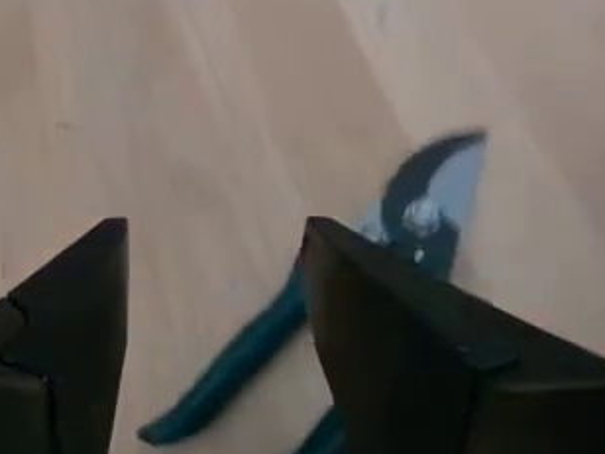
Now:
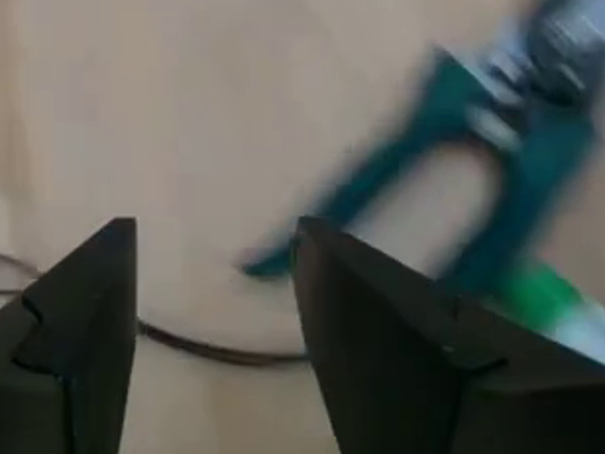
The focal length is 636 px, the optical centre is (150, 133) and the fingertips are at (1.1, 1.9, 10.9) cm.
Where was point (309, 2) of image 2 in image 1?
[209, 180]
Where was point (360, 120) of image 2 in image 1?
[251, 292]
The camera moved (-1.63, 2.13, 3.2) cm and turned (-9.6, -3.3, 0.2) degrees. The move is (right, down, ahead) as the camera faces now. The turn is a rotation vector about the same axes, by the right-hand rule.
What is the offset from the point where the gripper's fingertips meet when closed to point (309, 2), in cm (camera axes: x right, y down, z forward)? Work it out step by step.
Match in image 1: (209, 180)
Lens distortion: small
Corrected for the turn = (209, 180) rotated by (9.6, 3.3, -0.2) degrees = (246, 73)
Shift in y = 73 - 2 = 71 px
Pixels from centre = 73 - 133 = -60 px
Depth = (focal length * move down - pixels from centre * move ahead) / shift = (636 * 2.13 - (-60) * 3.2) / 71 = (1354.68 - (-192)) / 71 = 1546.68 / 71 = 21.8 cm
Right of the camera = (x - centre x) * depth / focal length = (309 - 150) * 21.8 / 636 = 5.5 cm
Down from the camera = (y - centre y) * depth / focal length = (2 - 133) * 21.8 / 636 = -4.5 cm
Offset = (right, down, depth) - fingertips = (5.5, -4.5, 21.8) - (1.1, 1.9, 10.9) = (4.4, -6.4, 10.9) cm
Would closing now pinch that exact spot? no
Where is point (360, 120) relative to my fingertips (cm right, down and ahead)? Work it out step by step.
Match in image 1: (251, 292)
Lens distortion: small
Corrected for the turn = (251, 292) rotated by (9.6, 3.3, -0.2) degrees = (286, 183)
Shift in x = 286 - 360 = -74 px
Pixels from centre = 286 - 150 = 136 px
Depth = (focal length * move right - pixels from centre * move ahead) / shift = (636 * (-1.63) - 136 * 3.2) / (-74) = (-1036.68 - 435.2) / (-74) = -1471.88 / (-74) = 19.9 cm
Right of the camera = (x - centre x) * depth / focal length = (360 - 150) * 19.9 / 636 = 6.6 cm
Down from the camera = (y - centre y) * depth / focal length = (120 - 133) * 19.9 / 636 = -0.4 cm
Offset = (right, down, depth) - fingertips = (6.6, -0.4, 19.9) - (1.1, 1.9, 10.9) = (5.5, -2.3, 9.0) cm
Would closing now pinch that exact spot? no
